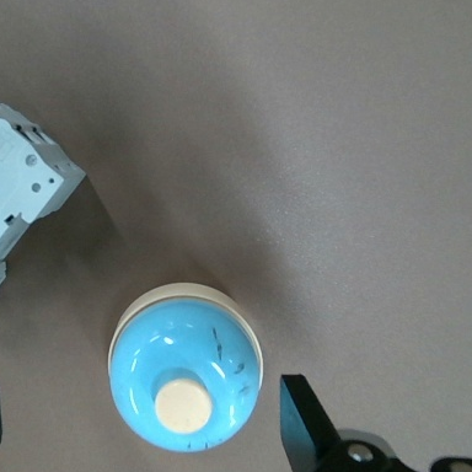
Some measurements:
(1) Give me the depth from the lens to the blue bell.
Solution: 163 millimetres.
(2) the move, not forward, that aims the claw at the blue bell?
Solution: 16 millimetres to the right / 1 millimetre up.
